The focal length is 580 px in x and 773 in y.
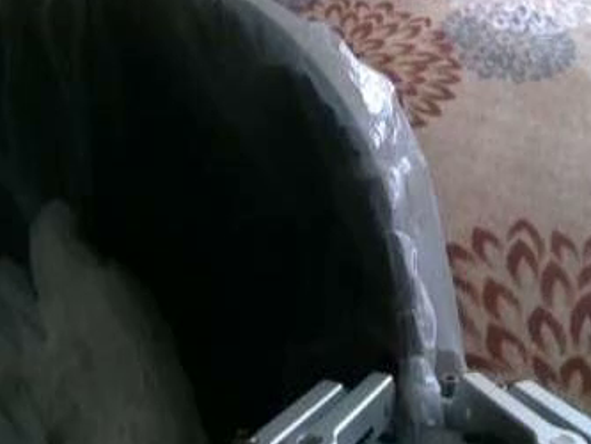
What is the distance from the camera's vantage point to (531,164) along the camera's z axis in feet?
3.260

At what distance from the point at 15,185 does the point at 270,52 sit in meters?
0.102

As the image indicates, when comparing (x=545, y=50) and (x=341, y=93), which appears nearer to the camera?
(x=341, y=93)

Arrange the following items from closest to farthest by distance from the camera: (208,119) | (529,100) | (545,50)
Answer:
(208,119), (529,100), (545,50)

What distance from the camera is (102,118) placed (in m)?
0.218

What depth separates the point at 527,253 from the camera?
852 mm

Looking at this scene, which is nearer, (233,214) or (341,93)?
(341,93)

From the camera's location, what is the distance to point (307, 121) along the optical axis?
192mm

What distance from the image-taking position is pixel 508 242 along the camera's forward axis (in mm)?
872

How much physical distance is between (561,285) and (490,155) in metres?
0.272

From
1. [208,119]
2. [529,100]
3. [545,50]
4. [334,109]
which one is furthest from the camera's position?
[545,50]

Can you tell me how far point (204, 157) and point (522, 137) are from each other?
3.157ft

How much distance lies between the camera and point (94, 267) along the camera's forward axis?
225 millimetres

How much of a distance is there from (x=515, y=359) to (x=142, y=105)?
0.642 metres

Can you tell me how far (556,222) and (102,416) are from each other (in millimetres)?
830

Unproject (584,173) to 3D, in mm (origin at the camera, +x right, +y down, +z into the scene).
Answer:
(514, -64, 963)

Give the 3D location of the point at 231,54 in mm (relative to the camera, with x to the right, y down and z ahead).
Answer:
(-21, -43, 199)

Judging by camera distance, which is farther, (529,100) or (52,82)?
(529,100)

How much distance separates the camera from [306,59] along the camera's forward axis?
7.52 inches

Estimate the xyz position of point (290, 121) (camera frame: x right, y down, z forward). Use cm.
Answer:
(-0.1, -2.5, 19.5)

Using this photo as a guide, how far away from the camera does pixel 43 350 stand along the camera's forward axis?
218 millimetres

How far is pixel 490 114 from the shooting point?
3.637 feet

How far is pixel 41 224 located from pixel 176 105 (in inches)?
2.37
